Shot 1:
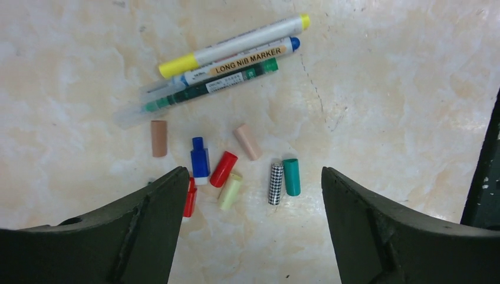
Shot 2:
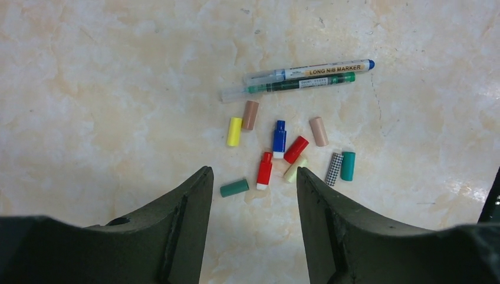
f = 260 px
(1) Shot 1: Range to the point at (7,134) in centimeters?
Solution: 22.6 cm
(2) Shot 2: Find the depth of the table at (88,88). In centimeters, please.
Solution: 28.3 cm
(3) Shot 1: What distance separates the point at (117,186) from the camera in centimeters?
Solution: 23.1 cm
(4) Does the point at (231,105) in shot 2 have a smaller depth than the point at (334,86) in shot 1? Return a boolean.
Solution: False
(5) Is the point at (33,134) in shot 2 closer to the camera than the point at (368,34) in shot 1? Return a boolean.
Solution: False
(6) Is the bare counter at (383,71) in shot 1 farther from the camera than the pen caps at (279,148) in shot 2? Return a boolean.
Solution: False
